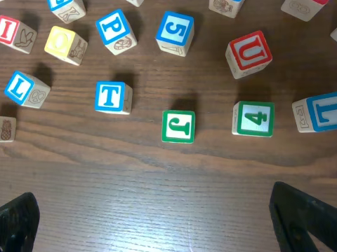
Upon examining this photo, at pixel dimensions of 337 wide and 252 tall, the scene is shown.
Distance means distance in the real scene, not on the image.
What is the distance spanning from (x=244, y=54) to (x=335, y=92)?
86 mm

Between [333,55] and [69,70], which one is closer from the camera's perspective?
[333,55]

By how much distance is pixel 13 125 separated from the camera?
26.5cm

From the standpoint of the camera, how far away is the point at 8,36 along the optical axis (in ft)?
0.79

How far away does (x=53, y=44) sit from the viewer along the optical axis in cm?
23.5

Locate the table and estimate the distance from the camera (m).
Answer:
[151,176], 0.246 m

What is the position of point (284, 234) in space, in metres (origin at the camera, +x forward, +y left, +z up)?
(0.090, -0.044, -0.041)

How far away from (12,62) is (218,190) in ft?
0.96

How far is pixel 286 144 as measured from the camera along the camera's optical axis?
9.13 inches

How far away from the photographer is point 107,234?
250 mm

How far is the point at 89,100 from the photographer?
0.848 feet

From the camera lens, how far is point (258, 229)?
0.23 meters

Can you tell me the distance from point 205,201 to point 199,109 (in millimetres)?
96

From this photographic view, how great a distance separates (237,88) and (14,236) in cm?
22.0

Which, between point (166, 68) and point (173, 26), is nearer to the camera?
point (173, 26)

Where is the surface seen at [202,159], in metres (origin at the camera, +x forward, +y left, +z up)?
(0.241, -0.034, -0.035)

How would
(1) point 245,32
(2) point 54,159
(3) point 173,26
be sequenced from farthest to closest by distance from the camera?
(2) point 54,159
(1) point 245,32
(3) point 173,26

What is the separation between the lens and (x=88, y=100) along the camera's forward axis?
0.26 metres
